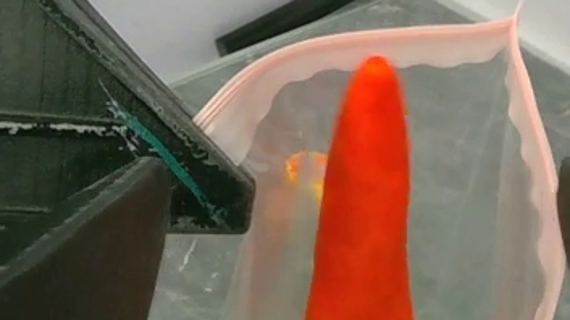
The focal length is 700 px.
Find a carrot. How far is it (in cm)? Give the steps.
Pixel: (360, 319)
Edge pixels: (314, 262), (407, 270)
Apparent size = sqrt((407 - 314)**2 + (270 - 262)**2) = 93 px
Physical size ~ 2.9 cm
Depth = focal length * physical size / apparent size = 700 * 2.9 / 93 = 21.8 cm
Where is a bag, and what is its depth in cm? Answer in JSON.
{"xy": [461, 214], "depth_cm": 57.4}
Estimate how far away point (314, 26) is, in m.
0.83
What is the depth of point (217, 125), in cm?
17.3
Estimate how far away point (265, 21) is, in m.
0.84
